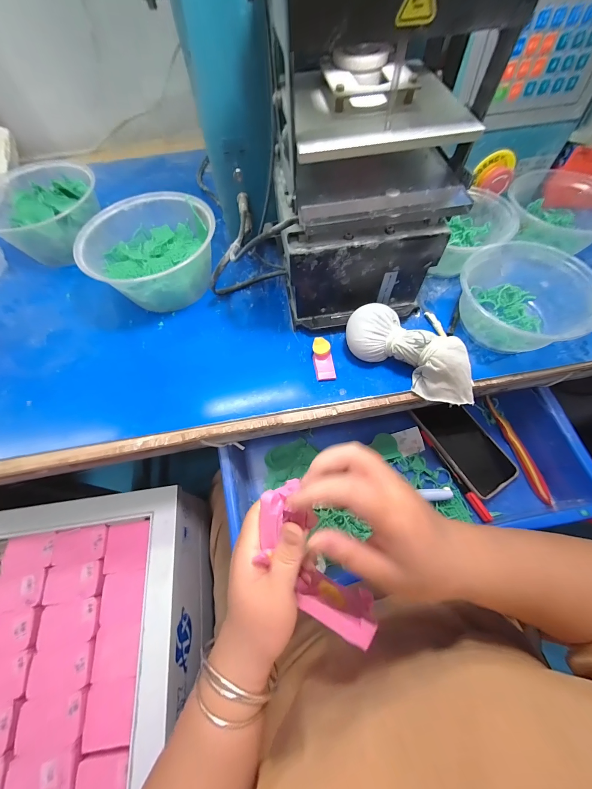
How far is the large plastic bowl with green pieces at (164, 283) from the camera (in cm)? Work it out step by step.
Edge pixels: (73, 252), (212, 252)
True span ~ 18.7 cm
Span in pixels = 212 - 73 = 139 px
Focal length ~ 280 px
Distance from the camera = focal length * true span / span in pixels = 280 * 18.7 / 139 = 37.7 cm
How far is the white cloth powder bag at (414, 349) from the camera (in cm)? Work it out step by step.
Edge pixels: (345, 326), (473, 383)
True span ~ 15.1 cm
Span in pixels = sqrt((473 - 345)**2 + (383 - 326)**2) = 140 px
Distance from the camera = focal length * true span / span in pixels = 280 * 15.1 / 140 = 30.2 cm
